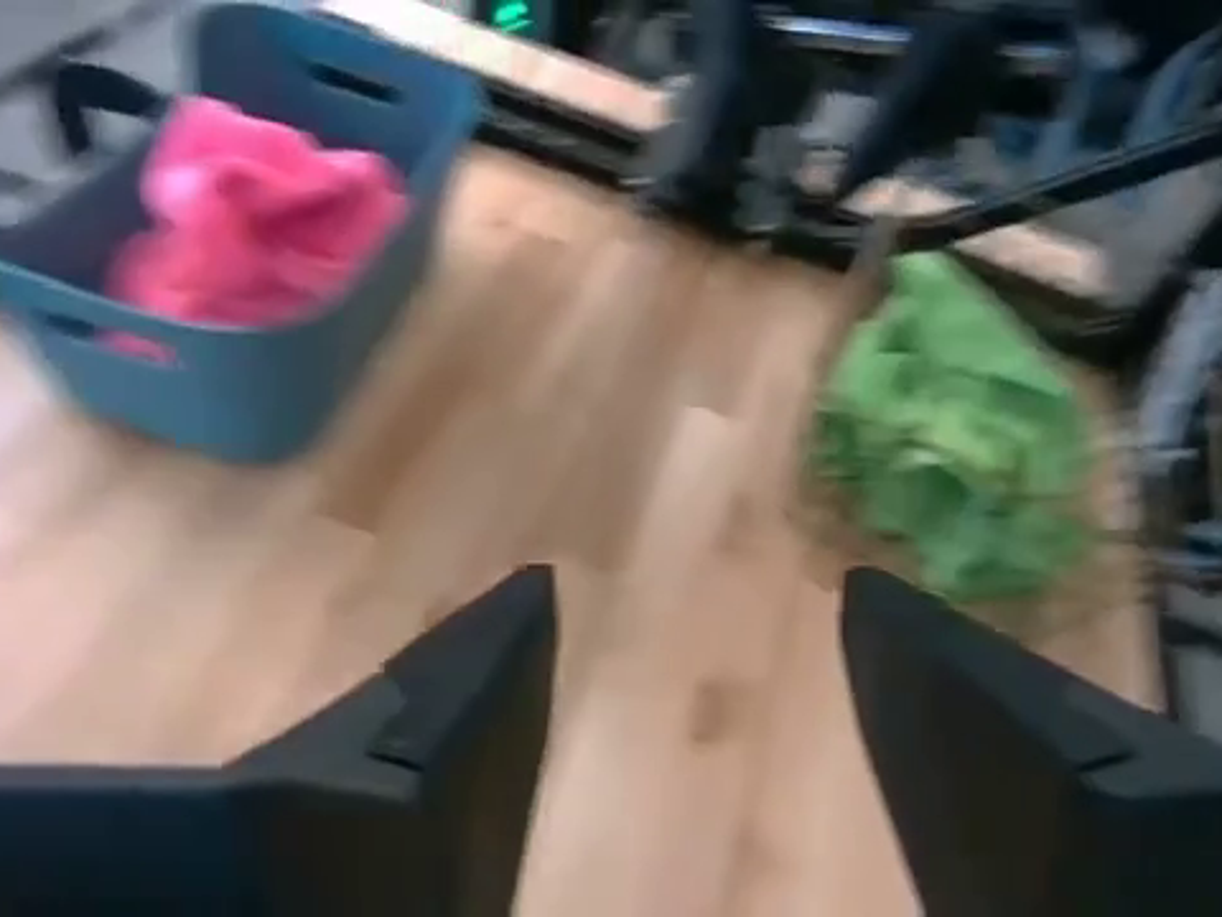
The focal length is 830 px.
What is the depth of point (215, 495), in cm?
43.6
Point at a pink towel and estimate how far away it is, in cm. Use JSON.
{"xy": [276, 212], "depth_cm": 44.1}
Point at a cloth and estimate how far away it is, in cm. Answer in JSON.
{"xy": [948, 436], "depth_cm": 47.1}
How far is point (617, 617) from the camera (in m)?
0.444
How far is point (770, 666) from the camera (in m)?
0.447
